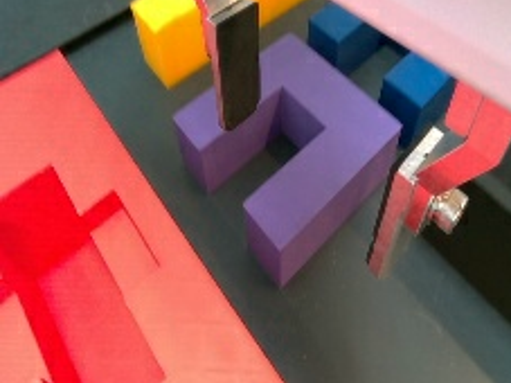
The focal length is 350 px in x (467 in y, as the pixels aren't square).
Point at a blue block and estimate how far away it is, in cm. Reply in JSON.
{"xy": [415, 91], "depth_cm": 22.3}
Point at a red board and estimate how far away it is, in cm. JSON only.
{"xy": [174, 368], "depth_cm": 12.5}
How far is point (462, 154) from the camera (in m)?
0.10
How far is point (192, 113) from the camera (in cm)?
21.5
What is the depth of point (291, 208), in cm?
18.4
